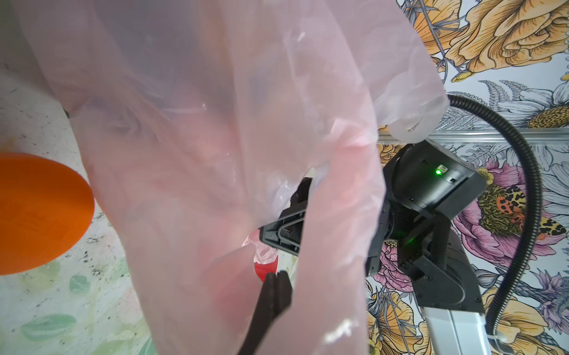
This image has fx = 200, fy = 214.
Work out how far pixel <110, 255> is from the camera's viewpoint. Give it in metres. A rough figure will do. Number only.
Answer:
0.22
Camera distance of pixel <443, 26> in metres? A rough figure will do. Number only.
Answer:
0.44
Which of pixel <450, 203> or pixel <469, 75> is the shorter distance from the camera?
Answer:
pixel <450, 203>
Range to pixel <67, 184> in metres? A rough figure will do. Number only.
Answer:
0.10
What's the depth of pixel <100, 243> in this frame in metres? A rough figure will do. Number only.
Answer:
0.21
